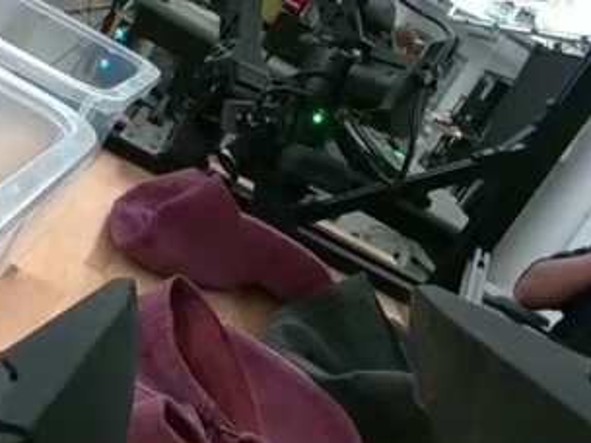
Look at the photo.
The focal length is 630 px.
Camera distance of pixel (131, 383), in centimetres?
10 centimetres
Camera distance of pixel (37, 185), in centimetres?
21 centimetres
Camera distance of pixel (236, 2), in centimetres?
68 centimetres
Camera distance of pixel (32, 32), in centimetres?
53 centimetres
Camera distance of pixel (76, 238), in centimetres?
49 centimetres
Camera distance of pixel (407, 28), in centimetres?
60 centimetres
